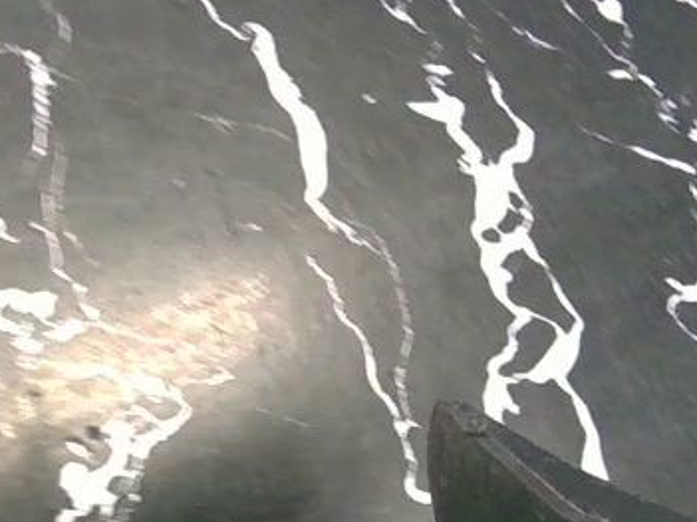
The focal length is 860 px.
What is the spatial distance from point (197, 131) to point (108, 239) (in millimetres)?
37

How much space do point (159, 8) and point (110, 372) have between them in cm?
9.7

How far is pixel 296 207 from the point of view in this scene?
0.224 m

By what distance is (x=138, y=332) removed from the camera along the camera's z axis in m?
0.208

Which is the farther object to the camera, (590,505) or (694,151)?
(694,151)

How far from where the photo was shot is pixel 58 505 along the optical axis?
19.6 cm

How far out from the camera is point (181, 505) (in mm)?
202

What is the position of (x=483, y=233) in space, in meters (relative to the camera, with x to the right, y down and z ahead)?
(0.034, -0.007, 0.234)

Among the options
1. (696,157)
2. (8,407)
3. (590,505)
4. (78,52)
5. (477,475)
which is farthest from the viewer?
(696,157)

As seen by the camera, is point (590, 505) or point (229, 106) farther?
point (229, 106)

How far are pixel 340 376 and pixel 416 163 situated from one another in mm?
60

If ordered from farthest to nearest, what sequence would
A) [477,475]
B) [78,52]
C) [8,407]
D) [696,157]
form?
[696,157]
[78,52]
[8,407]
[477,475]

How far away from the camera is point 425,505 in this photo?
21.5 cm

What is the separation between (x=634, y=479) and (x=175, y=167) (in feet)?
0.467

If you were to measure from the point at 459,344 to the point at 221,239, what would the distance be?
2.63 inches

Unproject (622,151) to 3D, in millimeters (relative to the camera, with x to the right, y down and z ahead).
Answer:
(73, -29, 248)

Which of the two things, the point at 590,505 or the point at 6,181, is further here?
the point at 6,181

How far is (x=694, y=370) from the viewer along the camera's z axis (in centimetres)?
23.9

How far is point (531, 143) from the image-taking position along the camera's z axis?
0.242 metres

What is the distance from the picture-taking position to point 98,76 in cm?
22.0

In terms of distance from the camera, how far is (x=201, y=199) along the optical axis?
0.718 feet

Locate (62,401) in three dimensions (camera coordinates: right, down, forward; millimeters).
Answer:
(-70, 34, 201)

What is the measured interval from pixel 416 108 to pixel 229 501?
11.4cm
